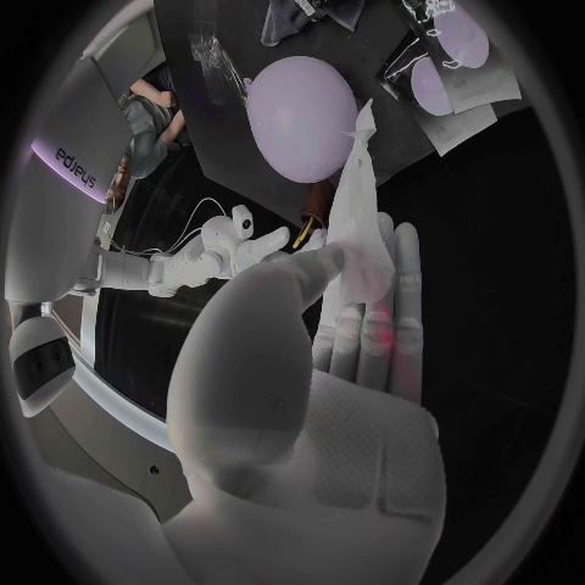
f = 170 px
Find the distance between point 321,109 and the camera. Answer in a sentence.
The scene depth at point 321,109 is 14.9 centimetres.
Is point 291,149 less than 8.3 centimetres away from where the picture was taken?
No.
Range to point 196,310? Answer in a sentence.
Point 196,310 has a depth from the camera of 108.3 centimetres.
